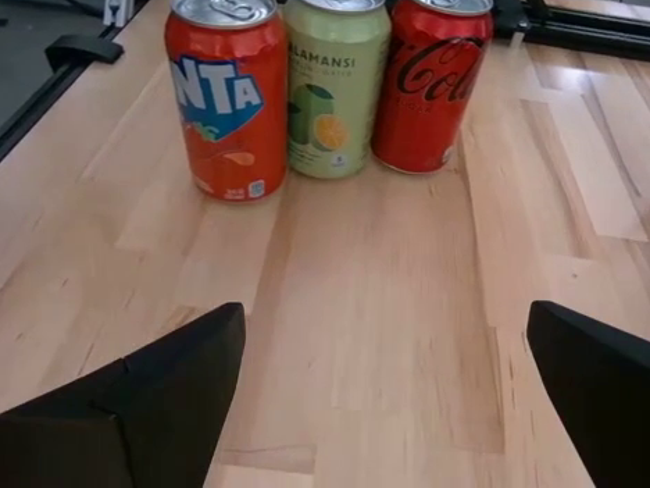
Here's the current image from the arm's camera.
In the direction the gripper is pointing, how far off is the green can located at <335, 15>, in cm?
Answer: ~18.0 cm
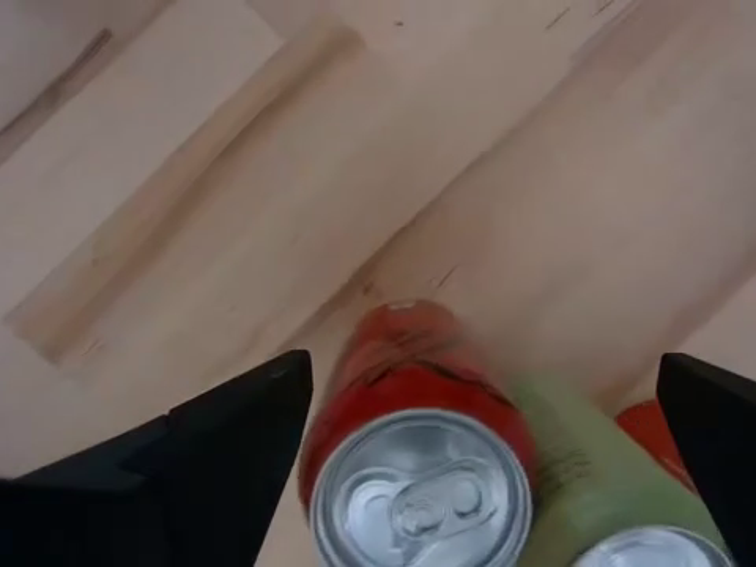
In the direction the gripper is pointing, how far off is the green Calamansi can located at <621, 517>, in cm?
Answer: ~1.2 cm
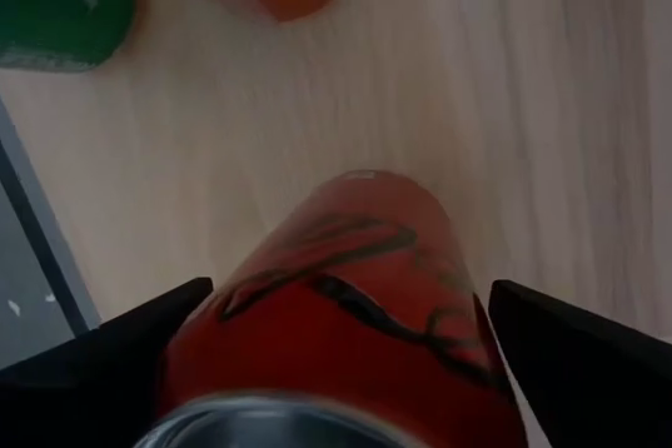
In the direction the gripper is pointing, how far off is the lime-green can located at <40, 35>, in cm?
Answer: ~4.1 cm
